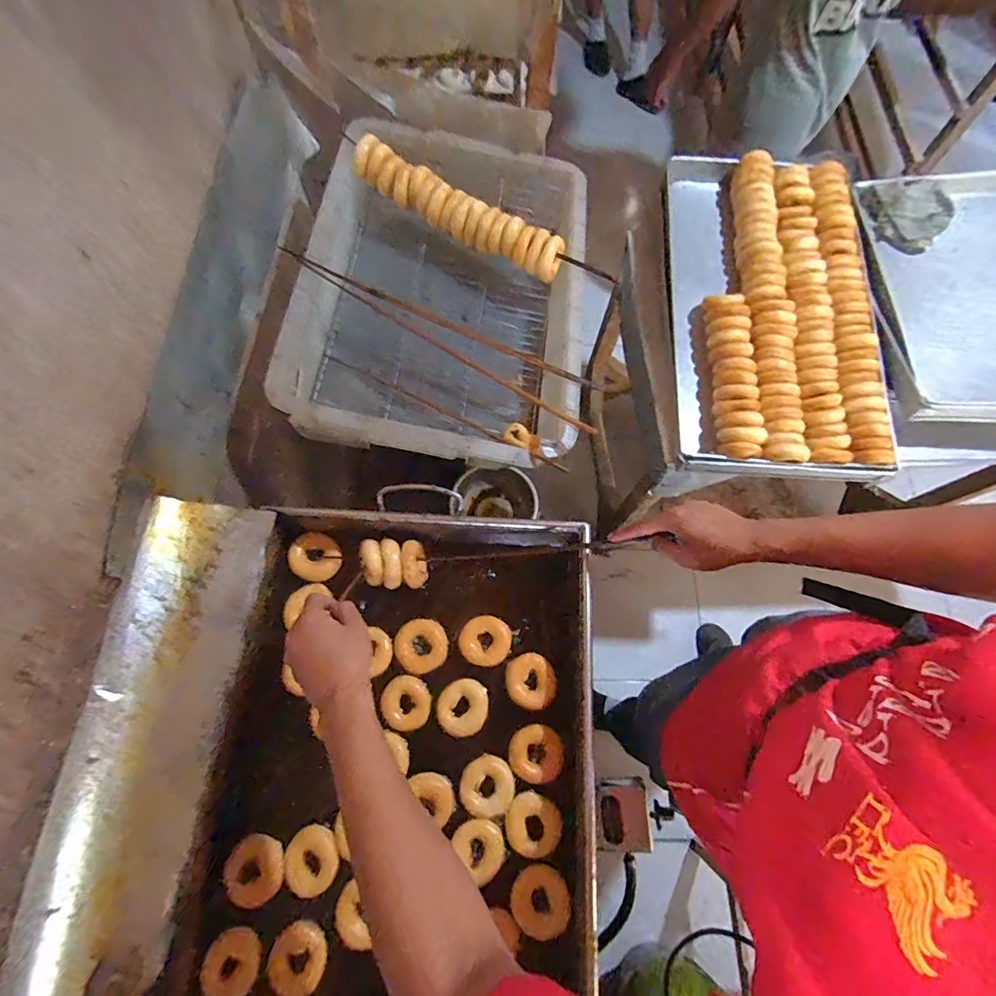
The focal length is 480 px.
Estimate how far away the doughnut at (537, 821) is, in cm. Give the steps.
Opposite edges: (534, 791), (534, 859)
Real size ~ 8.9 cm
Apparent size = 859 - 791 = 68 px
Depth = focal length * real size / apparent size = 480 * 8.9 / 68 = 62.8 cm
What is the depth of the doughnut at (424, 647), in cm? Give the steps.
Opposite edges: (421, 618), (421, 675)
Real size ~ 8.5 cm
Apparent size = 675 - 618 = 57 px
Depth = focal length * real size / apparent size = 480 * 8.5 / 57 = 71.6 cm
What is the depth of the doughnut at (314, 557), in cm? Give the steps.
Opposite edges: (286, 557), (342, 557)
Real size ~ 8.6 cm
Apparent size = 342 - 286 = 56 px
Depth = focal length * real size / apparent size = 480 * 8.6 / 56 = 73.7 cm
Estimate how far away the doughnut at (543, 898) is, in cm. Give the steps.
Opposite edges: (540, 863), (540, 942)
Real size ~ 9.9 cm
Apparent size = 942 - 863 = 79 px
Depth = focal length * real size / apparent size = 480 * 9.9 / 79 = 60.2 cm
